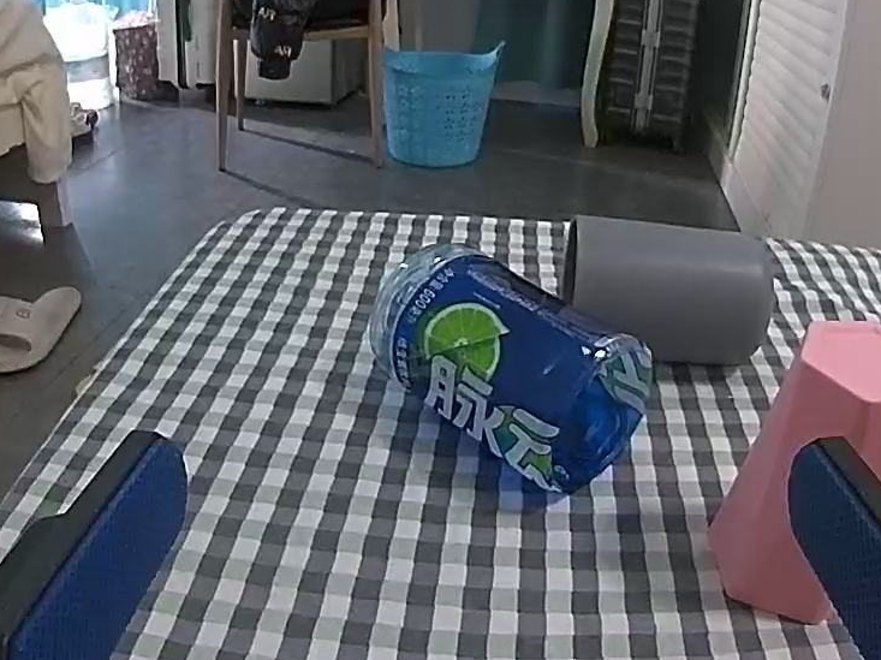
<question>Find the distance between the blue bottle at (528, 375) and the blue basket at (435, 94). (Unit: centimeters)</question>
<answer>Around 184.1 cm.</answer>
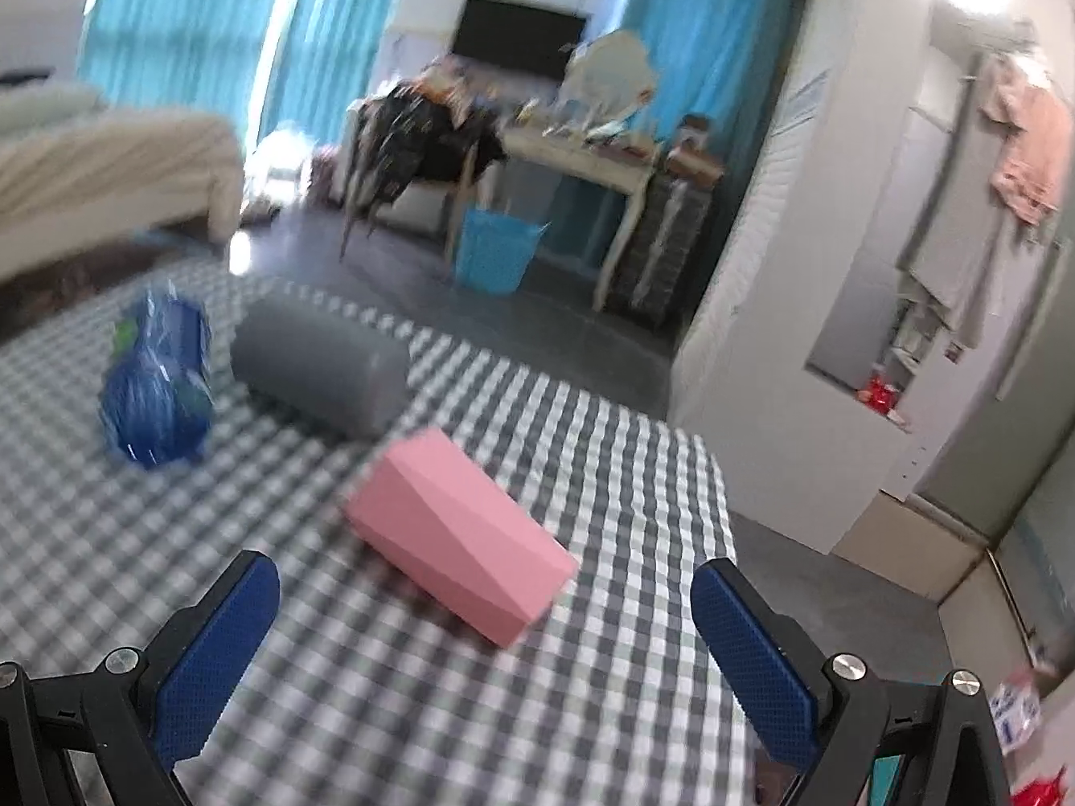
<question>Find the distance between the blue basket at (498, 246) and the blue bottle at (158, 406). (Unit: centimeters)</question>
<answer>Around 184.4 cm.</answer>
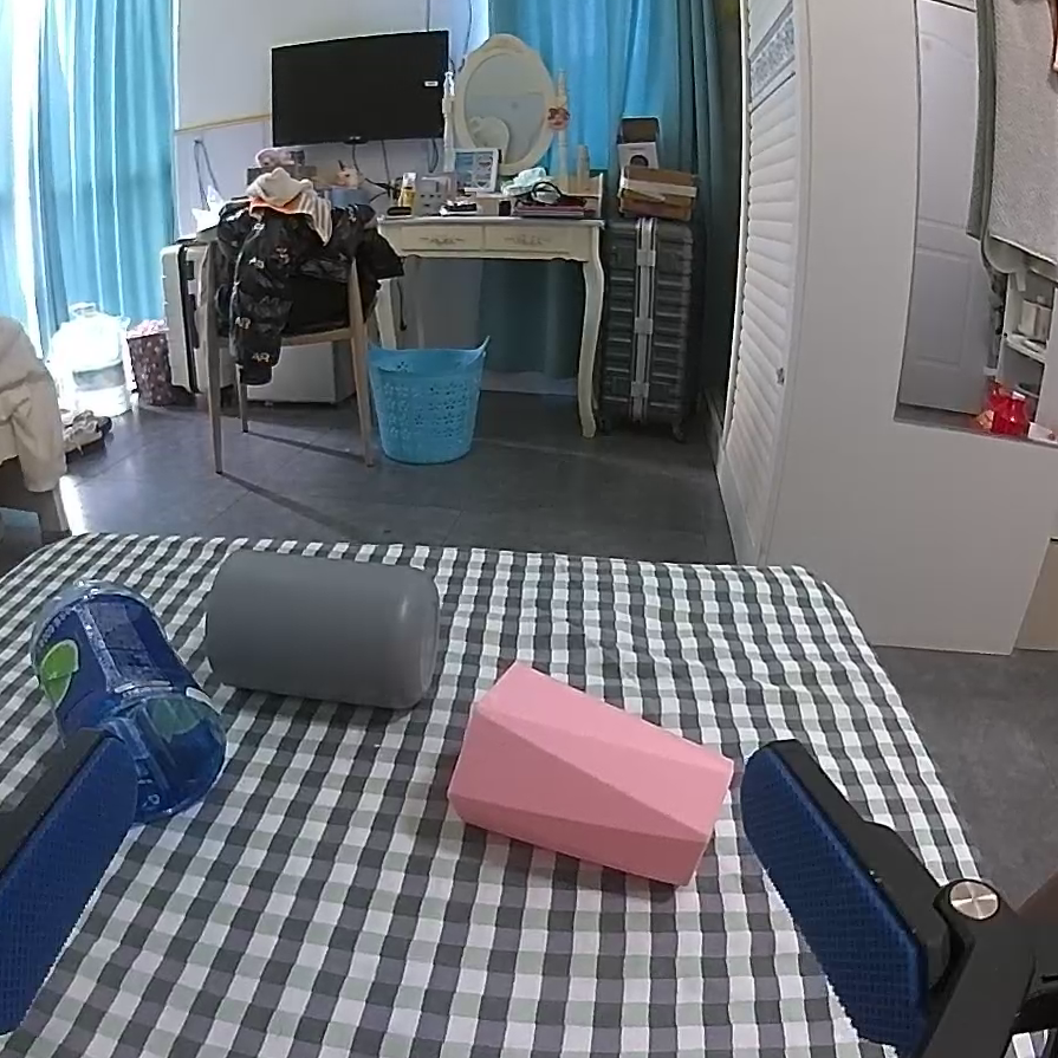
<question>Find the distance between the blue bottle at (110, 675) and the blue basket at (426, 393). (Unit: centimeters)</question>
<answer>Around 183.6 cm.</answer>
